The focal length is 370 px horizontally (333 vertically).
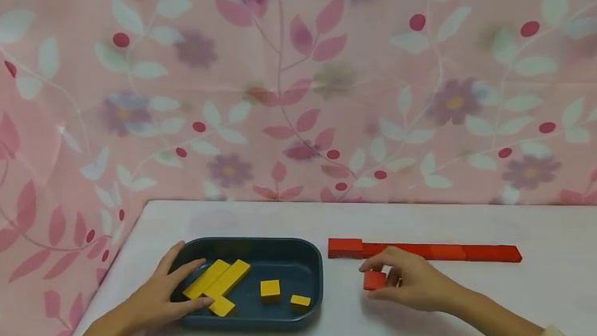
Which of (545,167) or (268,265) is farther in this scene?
(545,167)

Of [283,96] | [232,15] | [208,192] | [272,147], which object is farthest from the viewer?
[208,192]

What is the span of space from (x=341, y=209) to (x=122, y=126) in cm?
46.1

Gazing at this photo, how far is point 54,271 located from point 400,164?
0.600m

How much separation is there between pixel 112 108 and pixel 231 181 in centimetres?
26.8

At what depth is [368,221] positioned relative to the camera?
73.0 centimetres

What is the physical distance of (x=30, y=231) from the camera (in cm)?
42.4

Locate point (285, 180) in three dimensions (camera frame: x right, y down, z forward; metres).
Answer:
(-0.027, 0.028, 0.757)

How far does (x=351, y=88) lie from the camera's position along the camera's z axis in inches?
24.37

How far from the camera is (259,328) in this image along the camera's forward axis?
0.557 m

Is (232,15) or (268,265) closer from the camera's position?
(232,15)

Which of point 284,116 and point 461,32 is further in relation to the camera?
point 284,116

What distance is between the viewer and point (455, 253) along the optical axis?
64.4cm

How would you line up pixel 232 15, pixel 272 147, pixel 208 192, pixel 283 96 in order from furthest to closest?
pixel 208 192 → pixel 272 147 → pixel 283 96 → pixel 232 15

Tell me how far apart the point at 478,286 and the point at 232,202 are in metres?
0.495

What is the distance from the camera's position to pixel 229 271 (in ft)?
2.039

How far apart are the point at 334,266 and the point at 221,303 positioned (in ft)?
0.672

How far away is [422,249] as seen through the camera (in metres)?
0.662

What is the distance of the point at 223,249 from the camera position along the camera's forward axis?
2.166 ft

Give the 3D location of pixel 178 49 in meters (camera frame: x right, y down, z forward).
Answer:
(-0.191, -0.208, 0.593)

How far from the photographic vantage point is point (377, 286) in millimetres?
540

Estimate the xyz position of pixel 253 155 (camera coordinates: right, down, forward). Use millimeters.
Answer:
(-88, -27, 720)

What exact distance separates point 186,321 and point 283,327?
0.503 ft
